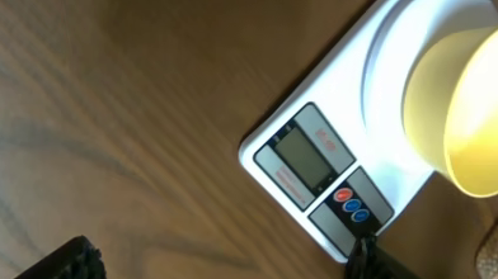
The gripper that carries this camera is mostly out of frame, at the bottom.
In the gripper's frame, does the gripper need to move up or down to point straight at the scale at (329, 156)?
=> down
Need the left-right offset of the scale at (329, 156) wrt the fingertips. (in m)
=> right by 0.072
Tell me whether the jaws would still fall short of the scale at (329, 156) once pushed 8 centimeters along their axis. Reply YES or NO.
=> YES.
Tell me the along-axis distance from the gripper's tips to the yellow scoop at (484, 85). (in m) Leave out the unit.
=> 0.213
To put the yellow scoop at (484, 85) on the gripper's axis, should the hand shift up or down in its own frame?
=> down
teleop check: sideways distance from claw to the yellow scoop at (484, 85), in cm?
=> right by 19.1
